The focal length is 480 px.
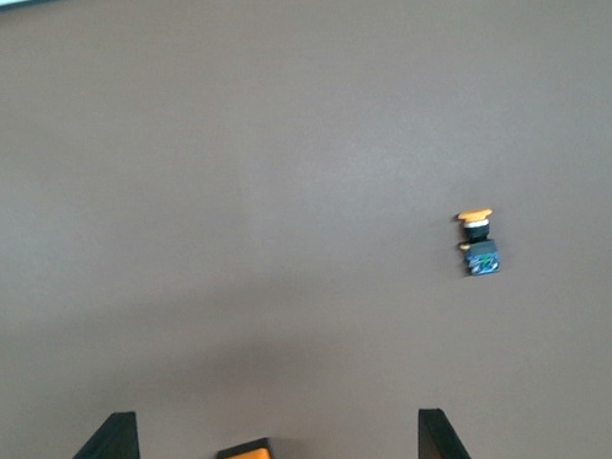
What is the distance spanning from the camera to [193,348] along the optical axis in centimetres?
61.1

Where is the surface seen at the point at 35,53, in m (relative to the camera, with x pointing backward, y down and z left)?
(-0.610, -0.223, 0.344)

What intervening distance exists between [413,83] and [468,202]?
0.538ft

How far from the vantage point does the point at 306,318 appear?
0.606 meters

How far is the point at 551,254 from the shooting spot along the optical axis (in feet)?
1.952

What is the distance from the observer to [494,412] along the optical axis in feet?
1.971

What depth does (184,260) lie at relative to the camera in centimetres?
60.9

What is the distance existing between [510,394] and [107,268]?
542 mm

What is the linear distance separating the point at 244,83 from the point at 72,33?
0.748 ft

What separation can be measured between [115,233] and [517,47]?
55.7 centimetres

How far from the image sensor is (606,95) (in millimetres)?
590

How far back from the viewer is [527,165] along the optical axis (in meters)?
0.594

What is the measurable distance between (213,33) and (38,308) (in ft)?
1.372

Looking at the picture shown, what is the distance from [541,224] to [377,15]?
0.332 meters

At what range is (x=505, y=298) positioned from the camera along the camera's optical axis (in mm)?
598

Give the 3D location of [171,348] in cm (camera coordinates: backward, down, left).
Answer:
(-61.2, 15.5, 17.4)

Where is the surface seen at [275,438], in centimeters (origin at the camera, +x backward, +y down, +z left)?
(-61.0, 27.3, 4.0)

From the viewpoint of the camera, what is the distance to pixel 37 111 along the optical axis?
0.612 meters
